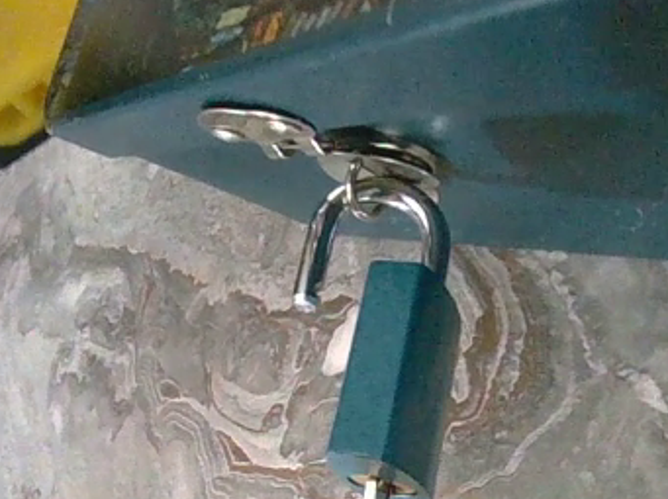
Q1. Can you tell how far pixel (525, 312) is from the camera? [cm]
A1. Roughly 14.1 centimeters

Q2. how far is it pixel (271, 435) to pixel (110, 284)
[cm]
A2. Roughly 15.9 centimeters

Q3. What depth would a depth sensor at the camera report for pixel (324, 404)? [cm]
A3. Roughly 18.1 centimeters

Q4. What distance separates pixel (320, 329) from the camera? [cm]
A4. Roughly 19.2 centimeters

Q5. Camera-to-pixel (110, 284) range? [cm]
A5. Roughly 32.8 centimeters

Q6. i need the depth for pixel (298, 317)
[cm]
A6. Roughly 20.2 centimeters

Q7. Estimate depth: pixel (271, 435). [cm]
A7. Roughly 19.5 centimeters

